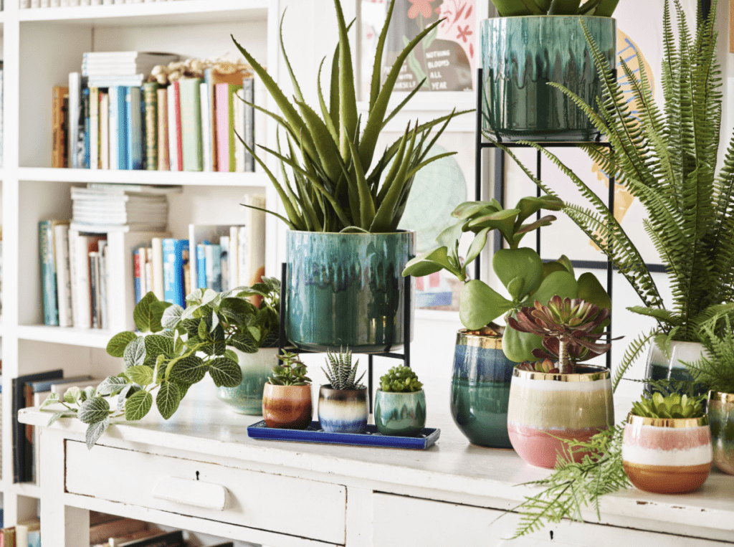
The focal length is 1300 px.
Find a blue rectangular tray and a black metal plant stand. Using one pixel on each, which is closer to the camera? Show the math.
Blue rectangular tray: at (344, 437), depth: about 201.8 cm
Black metal plant stand: at (369, 356), depth: about 224.0 cm
Depths: 201.8 < 224.0
Closer: blue rectangular tray
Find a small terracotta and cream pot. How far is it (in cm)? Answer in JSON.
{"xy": [557, 411], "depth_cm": 185.1}
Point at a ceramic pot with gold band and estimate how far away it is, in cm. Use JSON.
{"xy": [481, 388], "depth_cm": 197.6}
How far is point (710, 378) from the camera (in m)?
1.857
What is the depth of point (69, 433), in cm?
219.4
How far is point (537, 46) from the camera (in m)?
2.016
